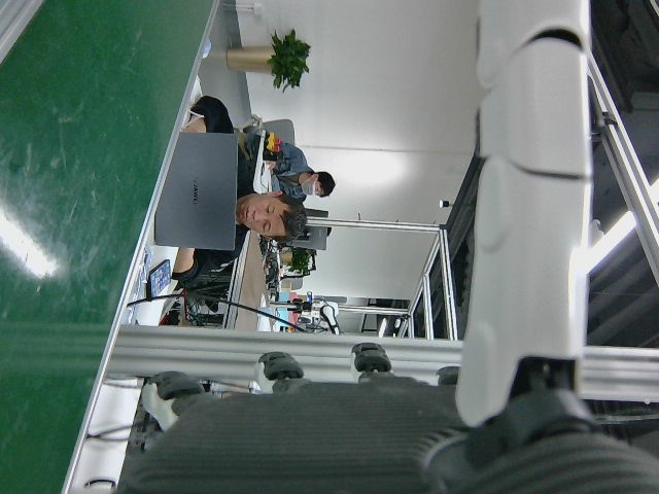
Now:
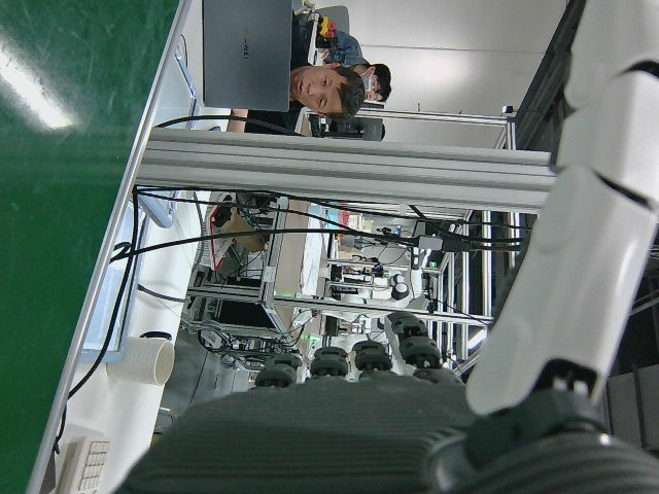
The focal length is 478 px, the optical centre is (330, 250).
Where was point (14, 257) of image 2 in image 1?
out of view
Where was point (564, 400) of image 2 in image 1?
on the gripper
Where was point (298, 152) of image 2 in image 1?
[240, 343]
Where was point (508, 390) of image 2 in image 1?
on the gripper
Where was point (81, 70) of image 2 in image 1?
[63, 350]
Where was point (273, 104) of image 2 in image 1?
[221, 243]
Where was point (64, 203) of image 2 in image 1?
[44, 464]
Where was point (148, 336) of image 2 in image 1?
[93, 483]
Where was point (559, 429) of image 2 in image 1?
on the gripper
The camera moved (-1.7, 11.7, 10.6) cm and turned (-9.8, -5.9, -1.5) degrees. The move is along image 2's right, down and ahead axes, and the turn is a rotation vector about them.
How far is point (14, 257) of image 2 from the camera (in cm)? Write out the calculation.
Match in image 1: out of view, so can't triangulate
Depth by eye ≈ 24.8 cm
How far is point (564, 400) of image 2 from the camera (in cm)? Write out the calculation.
Match in image 1: it moves with the camera, so can't triangulate
Depth by eye ≈ 6.5 cm
